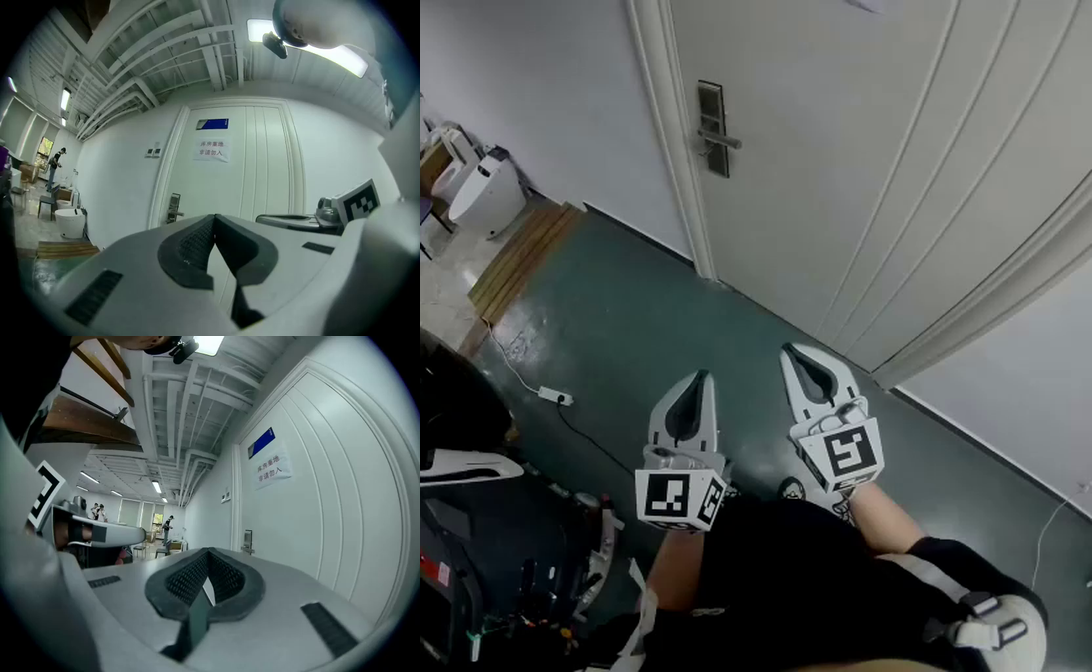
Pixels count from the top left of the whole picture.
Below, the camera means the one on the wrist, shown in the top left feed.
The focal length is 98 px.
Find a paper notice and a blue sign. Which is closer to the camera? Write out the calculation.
Paper notice: at (212, 151), depth ≈ 74.6 cm
Blue sign: at (212, 124), depth ≈ 83.9 cm
Depths: 74.6 < 83.9
Answer: paper notice
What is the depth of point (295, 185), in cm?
52.1
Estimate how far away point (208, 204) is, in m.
0.627
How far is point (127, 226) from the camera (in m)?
0.700
